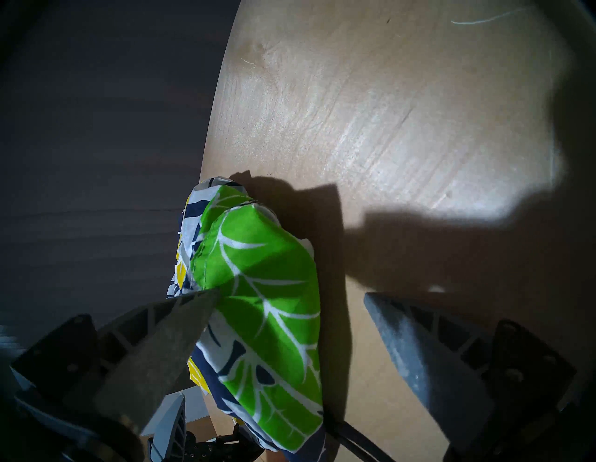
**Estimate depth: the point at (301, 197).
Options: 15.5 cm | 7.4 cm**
15.5 cm

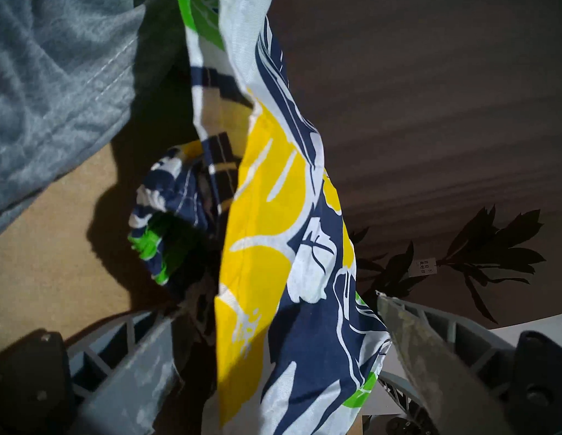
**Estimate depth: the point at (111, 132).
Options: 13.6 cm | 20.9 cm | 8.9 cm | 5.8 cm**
8.9 cm

